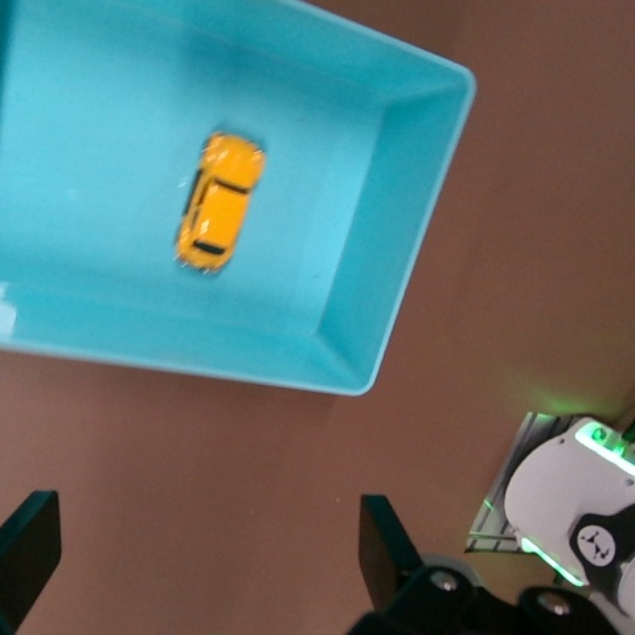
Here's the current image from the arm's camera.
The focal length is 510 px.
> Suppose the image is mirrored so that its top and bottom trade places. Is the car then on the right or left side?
left
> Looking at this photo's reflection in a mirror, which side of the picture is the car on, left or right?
right
